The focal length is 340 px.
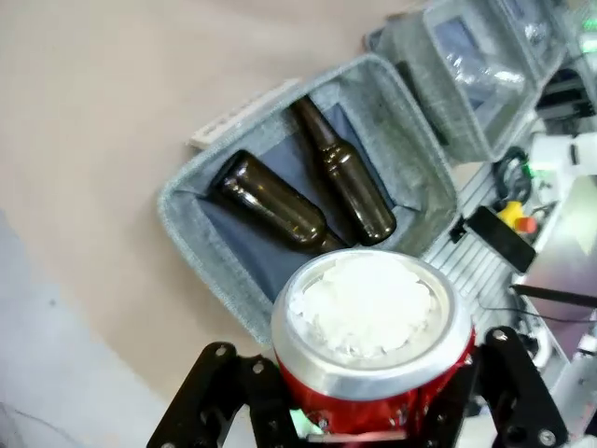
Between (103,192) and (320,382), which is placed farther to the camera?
(103,192)

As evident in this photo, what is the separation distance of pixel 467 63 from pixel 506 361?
567mm

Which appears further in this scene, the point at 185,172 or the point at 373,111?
the point at 373,111

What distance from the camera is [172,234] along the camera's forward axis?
251 mm

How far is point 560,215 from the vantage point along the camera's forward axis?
0.784m

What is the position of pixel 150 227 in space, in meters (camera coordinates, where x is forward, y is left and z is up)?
(0.325, 0.151, 0.002)

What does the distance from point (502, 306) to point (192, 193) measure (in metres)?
0.815

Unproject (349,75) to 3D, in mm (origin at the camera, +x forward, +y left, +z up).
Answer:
(359, -58, 177)

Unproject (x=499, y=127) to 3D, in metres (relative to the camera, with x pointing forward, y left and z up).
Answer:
(0.447, -0.313, 0.158)

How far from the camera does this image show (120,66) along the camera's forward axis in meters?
0.298

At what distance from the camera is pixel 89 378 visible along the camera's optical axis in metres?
0.306

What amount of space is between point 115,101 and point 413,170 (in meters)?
0.363

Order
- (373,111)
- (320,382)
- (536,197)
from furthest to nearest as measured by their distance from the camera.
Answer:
1. (536,197)
2. (373,111)
3. (320,382)

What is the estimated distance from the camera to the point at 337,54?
39.6 centimetres

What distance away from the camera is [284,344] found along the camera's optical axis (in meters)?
0.095

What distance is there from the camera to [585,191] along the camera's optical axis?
2.693 feet

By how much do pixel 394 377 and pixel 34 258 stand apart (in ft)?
1.171

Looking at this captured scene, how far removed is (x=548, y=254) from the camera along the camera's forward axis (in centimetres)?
74.7

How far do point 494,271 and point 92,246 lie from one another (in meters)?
0.829

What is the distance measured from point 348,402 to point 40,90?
1.289 feet

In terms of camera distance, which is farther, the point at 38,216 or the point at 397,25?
the point at 397,25

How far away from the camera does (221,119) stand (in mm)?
330

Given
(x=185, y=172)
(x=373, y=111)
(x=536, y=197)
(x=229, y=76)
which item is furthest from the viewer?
(x=536, y=197)
